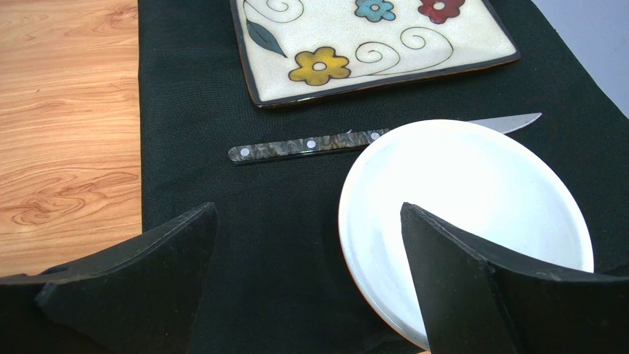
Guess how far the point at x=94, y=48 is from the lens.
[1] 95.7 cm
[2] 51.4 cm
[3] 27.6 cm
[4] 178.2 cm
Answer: [3]
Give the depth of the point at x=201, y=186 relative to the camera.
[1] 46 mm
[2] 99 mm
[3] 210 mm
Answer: [3]
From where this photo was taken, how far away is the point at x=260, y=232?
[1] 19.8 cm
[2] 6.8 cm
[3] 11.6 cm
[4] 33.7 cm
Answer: [1]
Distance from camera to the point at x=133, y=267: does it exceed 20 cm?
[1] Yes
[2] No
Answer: [2]
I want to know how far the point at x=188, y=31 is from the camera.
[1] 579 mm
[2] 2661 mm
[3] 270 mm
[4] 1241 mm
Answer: [3]
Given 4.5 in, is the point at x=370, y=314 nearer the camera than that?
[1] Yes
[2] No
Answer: [2]
